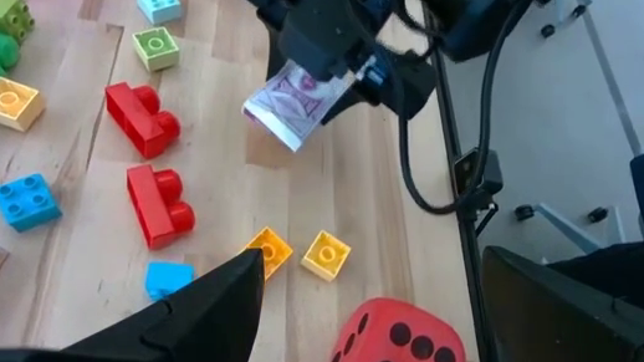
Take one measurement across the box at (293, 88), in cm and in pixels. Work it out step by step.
Physical span ≈ 5.8 cm
Edges: (276, 74), (324, 115)
Span in pixels = √((324 - 276)² + (115 - 74)²) = 63 px
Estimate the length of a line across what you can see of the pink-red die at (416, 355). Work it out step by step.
Physical span ≈ 10.5 cm
Edges: (331, 355), (465, 355)
Span in pixels = 465 - 331 = 134 px
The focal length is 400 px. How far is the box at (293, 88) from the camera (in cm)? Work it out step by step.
Distance from the camera = focal length × physical span / span in pixels = 400 × 5.8 / 63 = 36.8 cm
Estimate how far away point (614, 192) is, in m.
1.812
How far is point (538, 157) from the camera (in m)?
1.754
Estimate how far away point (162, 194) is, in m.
0.329
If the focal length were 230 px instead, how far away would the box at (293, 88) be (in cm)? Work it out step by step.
Distance from the camera = focal length × physical span / span in pixels = 230 × 5.8 / 63 = 21.2 cm
